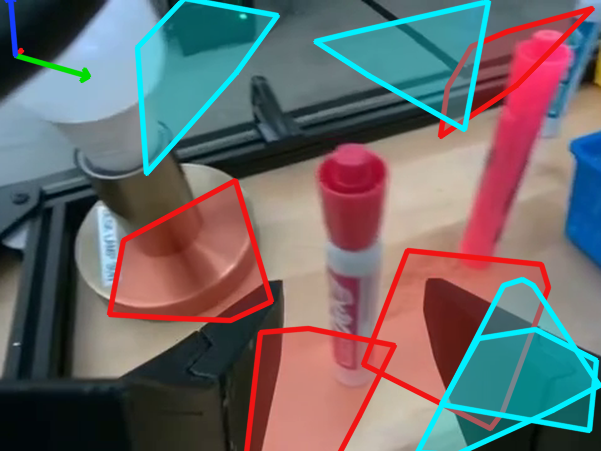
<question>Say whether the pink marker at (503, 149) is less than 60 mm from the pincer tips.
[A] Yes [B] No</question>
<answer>B</answer>
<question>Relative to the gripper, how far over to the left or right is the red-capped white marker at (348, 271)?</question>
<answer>Left by 2 mm</answer>
